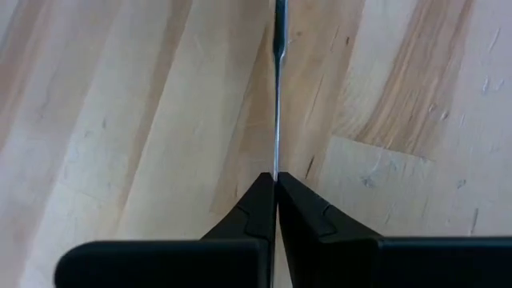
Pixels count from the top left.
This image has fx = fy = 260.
the thin metal blade at (277, 120) lateral position vs fingertips: Left: 0.2 centimeters
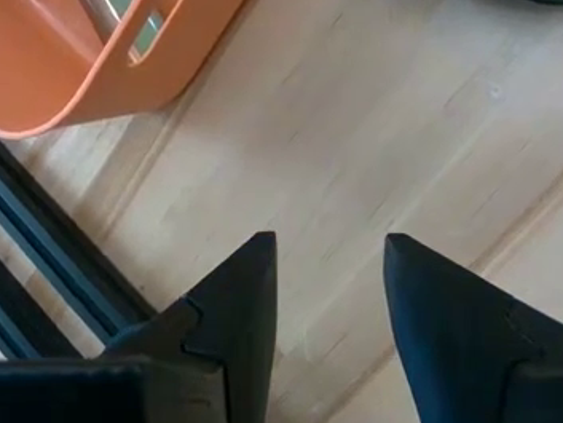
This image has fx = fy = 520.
the orange tray at (10, 16) lateral position vs fingertips: Left: 15.3 centimeters
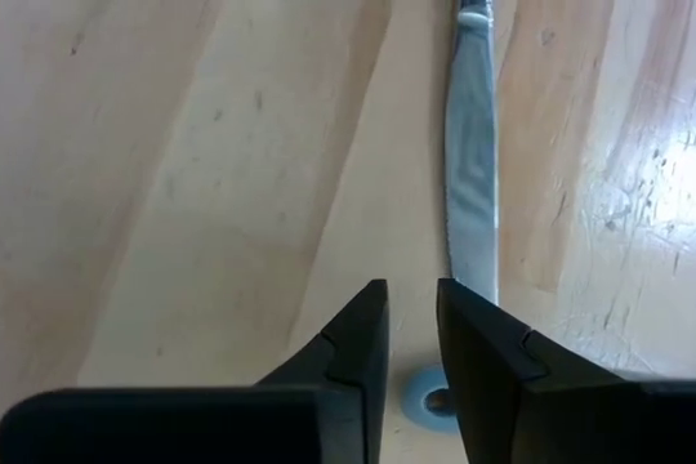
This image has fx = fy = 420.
the blade lateral position vs fingertips: Right: 1.9 centimeters
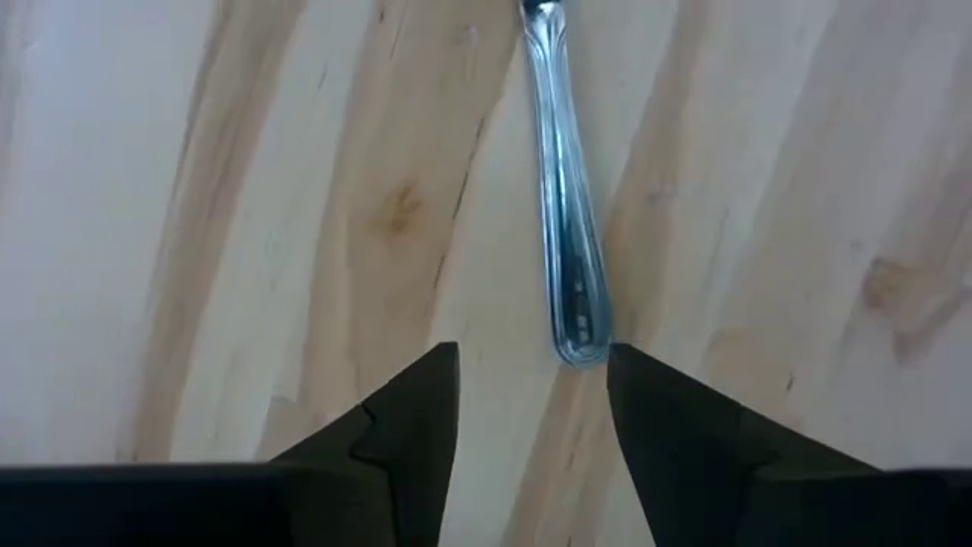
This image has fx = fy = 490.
the metal knife at (565, 199) lateral position vs fingertips: Right: 1.3 centimeters
